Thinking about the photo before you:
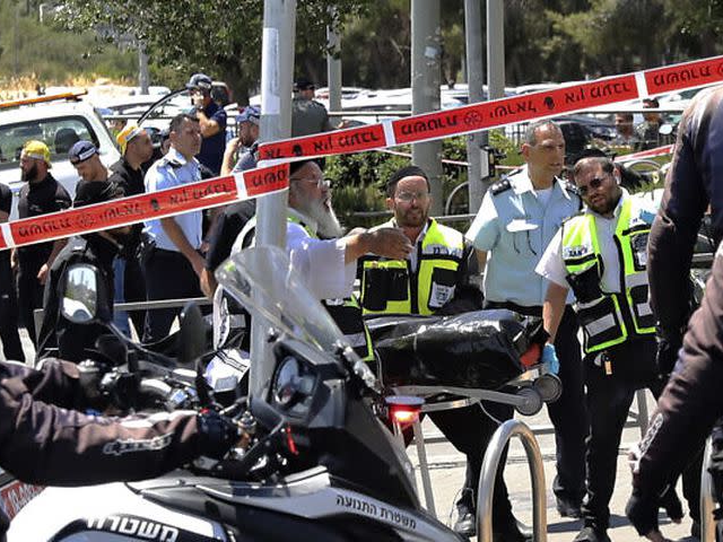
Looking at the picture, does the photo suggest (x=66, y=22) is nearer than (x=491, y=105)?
No

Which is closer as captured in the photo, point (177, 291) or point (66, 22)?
point (177, 291)

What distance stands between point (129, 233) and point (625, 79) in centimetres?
429

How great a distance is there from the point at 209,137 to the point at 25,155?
5893 millimetres

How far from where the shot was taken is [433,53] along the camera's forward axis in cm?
2919

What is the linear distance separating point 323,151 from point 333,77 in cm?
3454

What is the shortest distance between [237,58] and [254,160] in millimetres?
30833

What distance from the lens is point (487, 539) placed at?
9.87 m

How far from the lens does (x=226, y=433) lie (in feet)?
20.8

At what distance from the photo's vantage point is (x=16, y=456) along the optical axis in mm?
5907

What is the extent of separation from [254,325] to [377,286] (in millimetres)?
3275

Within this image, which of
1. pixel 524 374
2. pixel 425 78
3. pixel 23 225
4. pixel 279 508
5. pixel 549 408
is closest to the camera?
pixel 279 508

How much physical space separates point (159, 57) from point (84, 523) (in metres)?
42.2

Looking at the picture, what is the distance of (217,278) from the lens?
733 cm

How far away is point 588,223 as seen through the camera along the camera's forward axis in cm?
1352

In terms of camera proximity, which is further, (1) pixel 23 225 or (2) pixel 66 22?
(2) pixel 66 22

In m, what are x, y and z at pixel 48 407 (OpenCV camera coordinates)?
(-0.59, 0.26, 6.06)

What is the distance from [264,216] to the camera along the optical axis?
12.1m

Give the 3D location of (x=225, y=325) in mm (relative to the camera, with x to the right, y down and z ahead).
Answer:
(-384, 155, 9061)

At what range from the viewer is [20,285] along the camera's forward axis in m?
21.5

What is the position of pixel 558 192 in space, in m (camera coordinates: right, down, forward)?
(0.92, -0.37, 14.97)

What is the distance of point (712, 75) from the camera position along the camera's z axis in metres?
15.3

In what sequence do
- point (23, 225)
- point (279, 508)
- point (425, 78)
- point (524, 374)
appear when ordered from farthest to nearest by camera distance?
point (425, 78) > point (23, 225) > point (524, 374) > point (279, 508)
